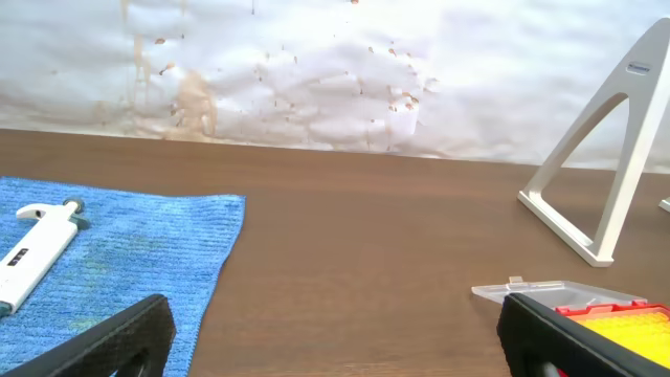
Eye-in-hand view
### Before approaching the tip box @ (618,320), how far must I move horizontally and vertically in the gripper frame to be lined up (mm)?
226 to the right / 142 down

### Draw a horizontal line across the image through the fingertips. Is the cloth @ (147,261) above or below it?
above

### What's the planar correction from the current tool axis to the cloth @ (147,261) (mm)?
190 to the left / 137 down

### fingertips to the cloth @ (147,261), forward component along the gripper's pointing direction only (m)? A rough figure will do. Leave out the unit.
0.18

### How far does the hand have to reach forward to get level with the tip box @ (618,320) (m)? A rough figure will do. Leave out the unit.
0.14

